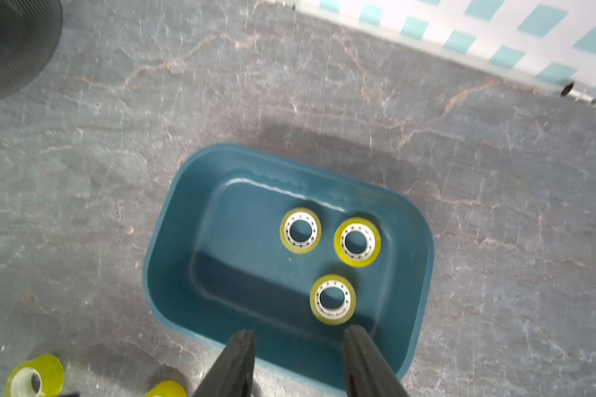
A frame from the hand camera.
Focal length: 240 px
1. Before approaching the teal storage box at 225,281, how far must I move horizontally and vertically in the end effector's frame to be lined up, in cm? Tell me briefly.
Move 8.3 cm left and 9.8 cm down.
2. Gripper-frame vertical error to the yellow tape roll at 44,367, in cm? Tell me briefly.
Shift 16.9 cm down.
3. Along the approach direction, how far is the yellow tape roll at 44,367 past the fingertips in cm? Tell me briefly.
Something like 9.9 cm.
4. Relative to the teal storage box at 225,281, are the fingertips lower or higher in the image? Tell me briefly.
In the image, the fingertips appear lower than the teal storage box at 225,281.
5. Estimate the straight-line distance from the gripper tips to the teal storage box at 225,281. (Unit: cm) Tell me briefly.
19.6 cm.
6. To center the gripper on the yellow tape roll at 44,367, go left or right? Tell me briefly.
Confirmed: left.
